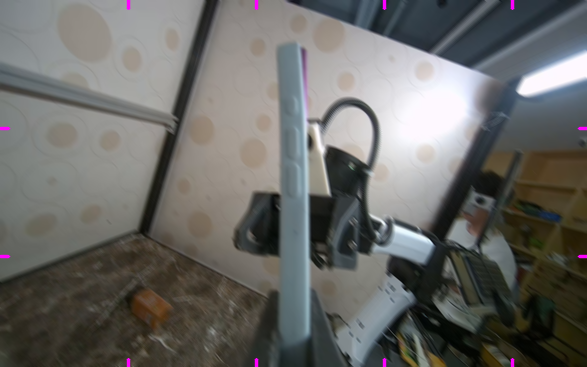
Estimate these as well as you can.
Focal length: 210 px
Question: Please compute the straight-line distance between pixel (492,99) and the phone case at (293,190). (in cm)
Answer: 90

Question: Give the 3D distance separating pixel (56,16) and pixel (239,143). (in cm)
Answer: 50

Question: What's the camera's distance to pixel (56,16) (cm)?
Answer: 41

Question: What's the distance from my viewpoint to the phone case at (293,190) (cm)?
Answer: 8

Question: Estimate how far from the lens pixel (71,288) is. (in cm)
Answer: 50

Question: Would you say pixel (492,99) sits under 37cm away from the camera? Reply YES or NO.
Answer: NO.

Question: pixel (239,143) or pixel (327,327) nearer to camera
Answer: pixel (327,327)

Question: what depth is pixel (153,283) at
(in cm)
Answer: 61

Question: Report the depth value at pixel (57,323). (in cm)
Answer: 43

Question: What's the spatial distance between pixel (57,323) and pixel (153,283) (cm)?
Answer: 20

